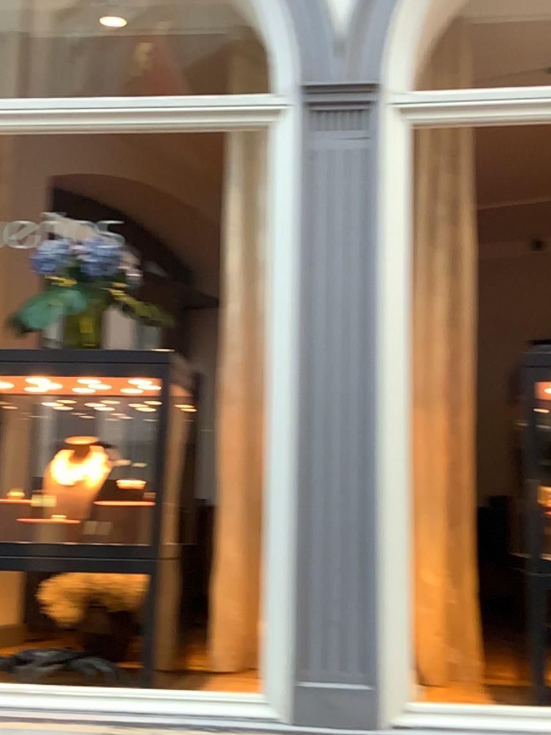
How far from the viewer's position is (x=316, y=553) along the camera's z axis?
128 inches

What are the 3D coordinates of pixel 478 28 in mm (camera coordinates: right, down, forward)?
(909, -1516, 4453)

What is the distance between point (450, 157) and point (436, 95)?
22 cm

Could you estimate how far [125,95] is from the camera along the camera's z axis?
4628 millimetres

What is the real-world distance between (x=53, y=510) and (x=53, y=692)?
2.66 ft

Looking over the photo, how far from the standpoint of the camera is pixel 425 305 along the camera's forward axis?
3337mm

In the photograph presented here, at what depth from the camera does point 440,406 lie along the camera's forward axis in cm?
328

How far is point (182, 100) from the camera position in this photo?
141 inches

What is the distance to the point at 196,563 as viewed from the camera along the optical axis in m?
4.27

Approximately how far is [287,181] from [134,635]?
208 cm

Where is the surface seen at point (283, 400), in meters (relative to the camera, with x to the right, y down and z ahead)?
(0.02, 0.11, 3.28)

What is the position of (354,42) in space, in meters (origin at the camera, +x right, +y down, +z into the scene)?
(0.28, -1.14, 3.49)

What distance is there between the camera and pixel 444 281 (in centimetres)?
333

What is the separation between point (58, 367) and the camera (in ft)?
12.6

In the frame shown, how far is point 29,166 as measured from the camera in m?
4.63

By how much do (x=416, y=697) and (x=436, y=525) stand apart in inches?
21.1
